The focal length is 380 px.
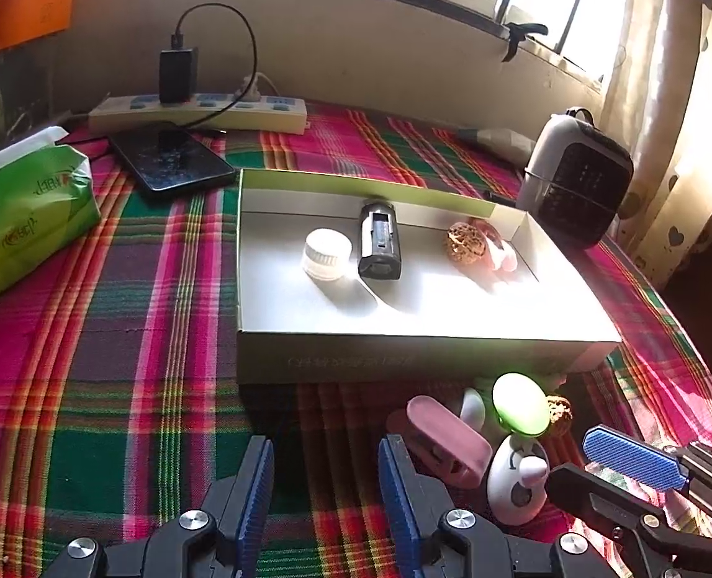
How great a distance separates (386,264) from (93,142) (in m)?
0.343

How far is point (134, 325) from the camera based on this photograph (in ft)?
0.561

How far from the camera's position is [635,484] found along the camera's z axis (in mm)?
170

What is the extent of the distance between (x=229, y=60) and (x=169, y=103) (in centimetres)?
15.5

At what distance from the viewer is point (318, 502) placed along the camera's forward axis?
0.133 m

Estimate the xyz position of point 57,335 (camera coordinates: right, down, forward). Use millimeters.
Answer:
(-153, 18, 153)

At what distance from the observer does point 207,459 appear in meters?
0.134

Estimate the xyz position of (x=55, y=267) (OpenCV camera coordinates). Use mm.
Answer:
(-185, -22, 185)

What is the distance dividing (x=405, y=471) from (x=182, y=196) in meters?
0.253

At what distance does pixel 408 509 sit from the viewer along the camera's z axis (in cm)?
7.8

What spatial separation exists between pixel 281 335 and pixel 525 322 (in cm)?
18.4

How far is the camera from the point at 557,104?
598 millimetres

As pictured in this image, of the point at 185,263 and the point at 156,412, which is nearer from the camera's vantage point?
the point at 156,412

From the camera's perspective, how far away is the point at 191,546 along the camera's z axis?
0.060m

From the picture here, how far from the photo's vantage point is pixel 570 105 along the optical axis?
1.972ft

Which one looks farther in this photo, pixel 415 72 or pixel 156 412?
pixel 415 72

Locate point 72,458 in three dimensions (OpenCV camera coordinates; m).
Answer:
(-0.117, 0.066, 0.114)

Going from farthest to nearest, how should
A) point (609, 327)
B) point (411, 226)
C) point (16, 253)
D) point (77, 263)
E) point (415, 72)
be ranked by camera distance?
point (415, 72) → point (411, 226) → point (609, 327) → point (77, 263) → point (16, 253)

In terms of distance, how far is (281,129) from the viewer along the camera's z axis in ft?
1.304

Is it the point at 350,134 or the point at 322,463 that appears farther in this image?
the point at 350,134

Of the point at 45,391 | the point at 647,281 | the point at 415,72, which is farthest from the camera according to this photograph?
the point at 415,72

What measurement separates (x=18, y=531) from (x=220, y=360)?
0.412 feet

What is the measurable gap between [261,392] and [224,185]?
190 millimetres
